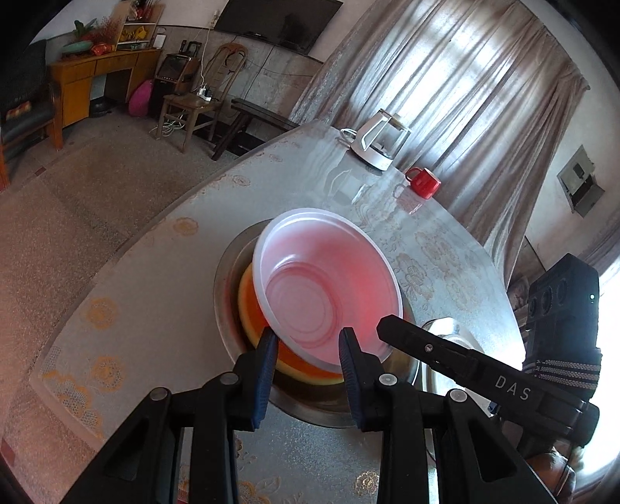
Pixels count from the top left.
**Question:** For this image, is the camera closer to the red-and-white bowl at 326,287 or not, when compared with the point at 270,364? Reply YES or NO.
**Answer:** NO.

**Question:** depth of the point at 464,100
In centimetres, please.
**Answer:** It's 113.8 centimetres away.

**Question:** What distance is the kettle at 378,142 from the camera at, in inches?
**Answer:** I'd say 22.8 inches.

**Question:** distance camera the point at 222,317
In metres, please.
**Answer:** About 0.125 metres.

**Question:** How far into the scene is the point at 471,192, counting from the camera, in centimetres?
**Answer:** It's 149.8 centimetres away.

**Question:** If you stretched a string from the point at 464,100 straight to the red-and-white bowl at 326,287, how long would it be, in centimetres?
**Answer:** Straight line: 196.1 centimetres.

